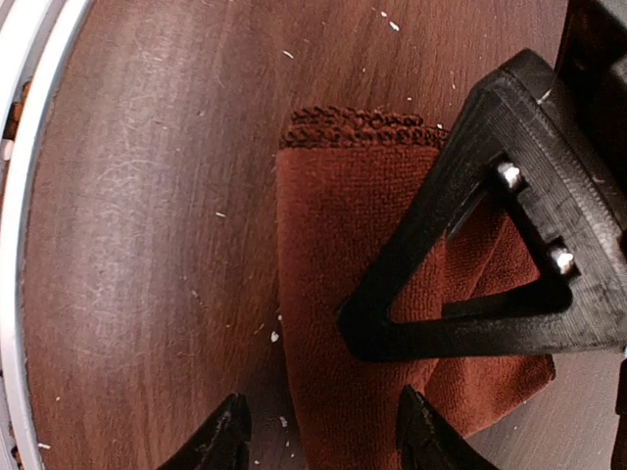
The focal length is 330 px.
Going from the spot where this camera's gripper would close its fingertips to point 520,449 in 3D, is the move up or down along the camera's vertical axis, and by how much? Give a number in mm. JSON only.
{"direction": "down", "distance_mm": 108}

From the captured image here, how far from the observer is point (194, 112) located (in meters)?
0.105

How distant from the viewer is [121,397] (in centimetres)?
10.3

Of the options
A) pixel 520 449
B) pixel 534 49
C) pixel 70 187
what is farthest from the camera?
pixel 520 449

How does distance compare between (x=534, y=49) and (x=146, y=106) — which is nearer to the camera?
(x=146, y=106)

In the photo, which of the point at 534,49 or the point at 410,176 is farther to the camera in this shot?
the point at 534,49

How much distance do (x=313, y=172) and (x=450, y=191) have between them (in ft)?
0.124

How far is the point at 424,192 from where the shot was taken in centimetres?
7.6

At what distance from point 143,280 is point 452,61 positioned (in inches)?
6.31

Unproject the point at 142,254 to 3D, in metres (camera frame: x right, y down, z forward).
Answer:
(-0.060, 0.007, 0.103)

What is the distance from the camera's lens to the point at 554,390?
183mm

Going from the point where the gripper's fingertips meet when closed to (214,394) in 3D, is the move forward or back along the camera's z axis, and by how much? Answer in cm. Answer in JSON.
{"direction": "forward", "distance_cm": 2.2}

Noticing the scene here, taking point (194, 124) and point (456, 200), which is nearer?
point (456, 200)

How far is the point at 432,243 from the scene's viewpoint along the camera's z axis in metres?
0.079

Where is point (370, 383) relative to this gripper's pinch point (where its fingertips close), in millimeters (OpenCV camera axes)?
(15, -8, 3)

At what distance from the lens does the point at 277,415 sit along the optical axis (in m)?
0.122

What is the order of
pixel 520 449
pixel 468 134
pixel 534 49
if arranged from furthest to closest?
pixel 520 449 → pixel 534 49 → pixel 468 134

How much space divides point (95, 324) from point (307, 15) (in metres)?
0.143

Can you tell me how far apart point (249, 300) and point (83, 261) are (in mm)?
63

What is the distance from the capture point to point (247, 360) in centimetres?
11.7

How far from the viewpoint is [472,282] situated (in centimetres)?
11.8

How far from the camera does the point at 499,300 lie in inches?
2.98

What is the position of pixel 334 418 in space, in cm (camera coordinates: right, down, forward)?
(0.5, 6.2, 10.0)

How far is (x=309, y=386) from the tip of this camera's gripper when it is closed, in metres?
0.013

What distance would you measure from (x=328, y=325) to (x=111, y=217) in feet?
0.267

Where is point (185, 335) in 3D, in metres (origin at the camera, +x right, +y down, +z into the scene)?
(-0.048, 0.037, 0.110)

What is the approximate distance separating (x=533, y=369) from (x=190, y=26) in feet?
0.744
